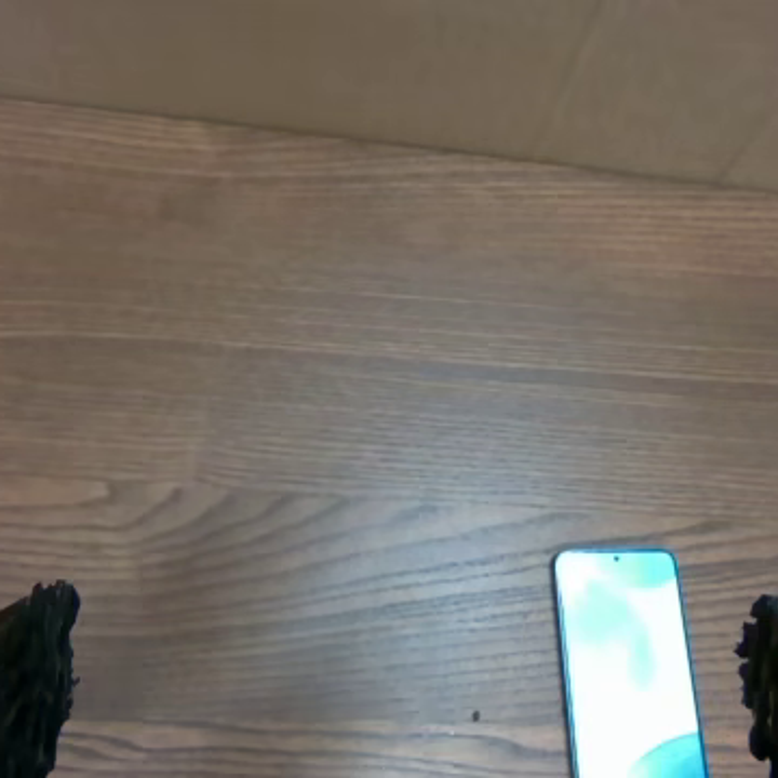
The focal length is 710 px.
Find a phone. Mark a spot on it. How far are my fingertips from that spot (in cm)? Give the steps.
Where the fingertips would meet: at (414, 639), depth: about 9.5 cm
Phone: at (623, 627), depth: about 40.2 cm
Forward = object depth - fingertip depth = 40.2 - 9.5 = 30.7 cm
Right of the fingertips: about 11.7 cm
Down from the fingertips: about 10.2 cm
Distance = sqrt(forward^2 + right^2 + down^2) = sqrt(30.7^2 + 11.7^2 + 10.2^2) = 34.4 cm
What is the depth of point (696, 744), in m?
0.386
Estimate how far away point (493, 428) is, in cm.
44.0
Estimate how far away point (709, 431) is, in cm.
46.1
